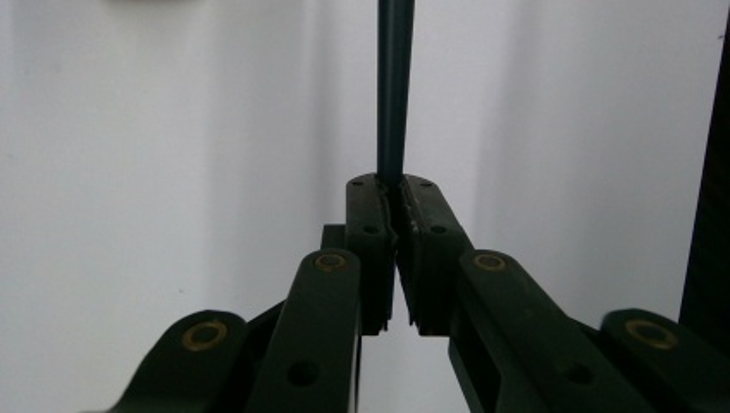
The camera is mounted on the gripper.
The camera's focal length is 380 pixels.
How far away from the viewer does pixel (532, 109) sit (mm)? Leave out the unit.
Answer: 189
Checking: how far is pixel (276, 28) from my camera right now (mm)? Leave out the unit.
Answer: 201
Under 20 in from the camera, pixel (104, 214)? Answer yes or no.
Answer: Yes.
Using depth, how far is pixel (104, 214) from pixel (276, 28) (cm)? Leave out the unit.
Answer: 15.3
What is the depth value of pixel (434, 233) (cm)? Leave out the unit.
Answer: 7.7
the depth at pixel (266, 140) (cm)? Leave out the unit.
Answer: 20.8
